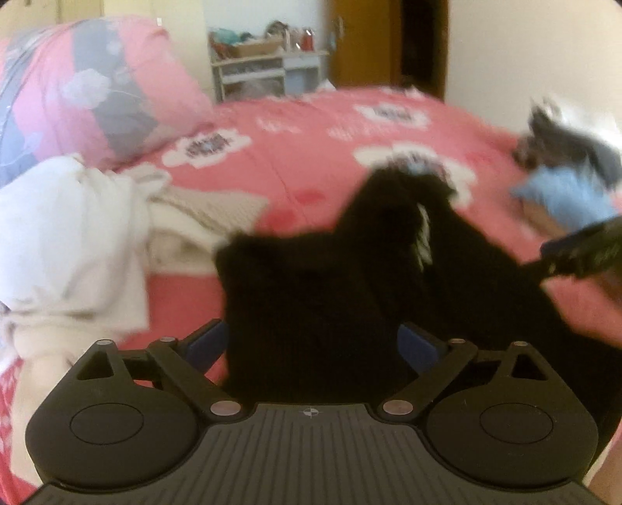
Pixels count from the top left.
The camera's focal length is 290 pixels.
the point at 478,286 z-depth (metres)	0.264
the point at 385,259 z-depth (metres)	0.288
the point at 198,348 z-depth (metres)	0.103
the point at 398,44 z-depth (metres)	2.021
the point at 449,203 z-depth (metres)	0.383
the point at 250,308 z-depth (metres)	0.252
